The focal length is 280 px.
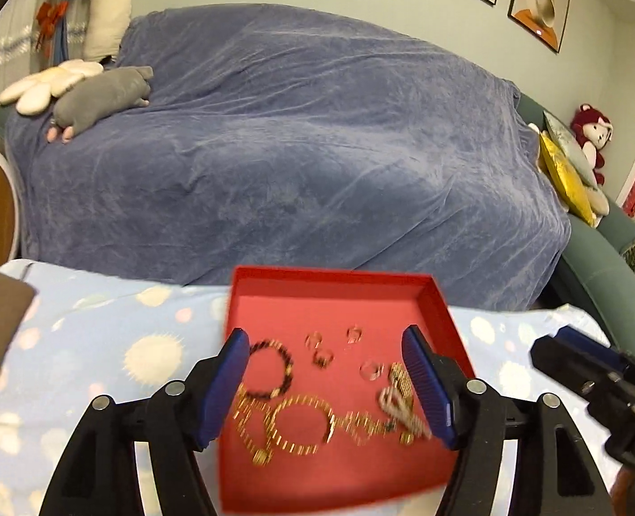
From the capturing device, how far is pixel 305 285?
1.035ft

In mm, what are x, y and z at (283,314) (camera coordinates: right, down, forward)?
(-39, 64, 310)

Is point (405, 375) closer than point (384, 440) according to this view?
No

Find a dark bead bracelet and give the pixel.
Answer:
(272, 369)

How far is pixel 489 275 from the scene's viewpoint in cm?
81.2

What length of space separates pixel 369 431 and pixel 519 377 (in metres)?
0.241

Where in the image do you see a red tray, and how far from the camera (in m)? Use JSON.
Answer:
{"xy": [334, 284], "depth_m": 0.319}

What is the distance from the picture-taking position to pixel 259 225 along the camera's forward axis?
70.4 centimetres

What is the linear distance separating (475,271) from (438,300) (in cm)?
61.8

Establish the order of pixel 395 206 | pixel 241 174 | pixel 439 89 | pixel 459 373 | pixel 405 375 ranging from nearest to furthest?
pixel 459 373, pixel 405 375, pixel 241 174, pixel 395 206, pixel 439 89

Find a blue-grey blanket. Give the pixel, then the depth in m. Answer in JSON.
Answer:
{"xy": [303, 141], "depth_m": 0.712}

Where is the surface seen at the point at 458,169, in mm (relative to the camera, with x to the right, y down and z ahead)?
(471, -300, 817)

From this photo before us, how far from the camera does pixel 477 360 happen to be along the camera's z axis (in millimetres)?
302

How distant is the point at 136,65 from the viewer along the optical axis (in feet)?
2.707

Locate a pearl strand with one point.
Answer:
(399,407)

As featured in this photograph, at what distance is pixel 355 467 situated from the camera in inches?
7.67

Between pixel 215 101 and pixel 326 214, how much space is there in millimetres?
630

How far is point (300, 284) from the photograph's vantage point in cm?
31.4

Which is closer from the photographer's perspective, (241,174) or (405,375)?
(405,375)

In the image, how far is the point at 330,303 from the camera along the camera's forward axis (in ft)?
1.091

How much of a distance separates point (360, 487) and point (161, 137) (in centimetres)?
84.0
